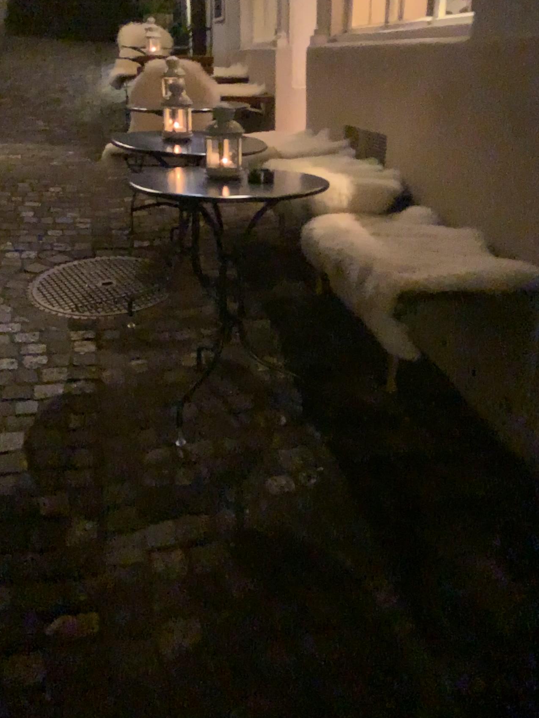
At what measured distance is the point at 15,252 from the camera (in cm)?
348

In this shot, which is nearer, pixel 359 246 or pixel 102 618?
pixel 102 618

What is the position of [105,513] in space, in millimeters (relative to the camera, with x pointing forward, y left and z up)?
(1838, 447, -420)

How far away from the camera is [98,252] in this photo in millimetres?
3552

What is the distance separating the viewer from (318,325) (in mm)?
2733

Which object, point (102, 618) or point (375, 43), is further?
point (375, 43)

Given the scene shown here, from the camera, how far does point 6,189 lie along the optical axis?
14.0 ft

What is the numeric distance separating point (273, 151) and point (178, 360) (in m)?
1.27

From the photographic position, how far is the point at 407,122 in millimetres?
2448

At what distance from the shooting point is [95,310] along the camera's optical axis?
294cm

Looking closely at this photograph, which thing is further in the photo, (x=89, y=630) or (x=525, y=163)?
(x=525, y=163)

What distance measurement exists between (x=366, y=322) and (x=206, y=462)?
63 cm

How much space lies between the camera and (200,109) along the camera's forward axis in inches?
121

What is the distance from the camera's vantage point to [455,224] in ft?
7.06

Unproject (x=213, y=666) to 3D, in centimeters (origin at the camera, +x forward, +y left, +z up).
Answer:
(144, 12, -65)

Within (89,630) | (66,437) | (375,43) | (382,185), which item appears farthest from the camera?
(375,43)

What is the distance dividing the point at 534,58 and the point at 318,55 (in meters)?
1.92

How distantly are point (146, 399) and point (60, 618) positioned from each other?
3.01 feet

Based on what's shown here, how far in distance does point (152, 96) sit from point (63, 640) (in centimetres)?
308

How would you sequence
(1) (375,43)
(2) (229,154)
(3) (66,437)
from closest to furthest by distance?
1. (2) (229,154)
2. (3) (66,437)
3. (1) (375,43)

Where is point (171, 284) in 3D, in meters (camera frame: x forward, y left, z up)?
(3.21, 0.47, 0.36)

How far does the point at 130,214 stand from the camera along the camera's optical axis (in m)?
4.07

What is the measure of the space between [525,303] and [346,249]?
0.54 meters
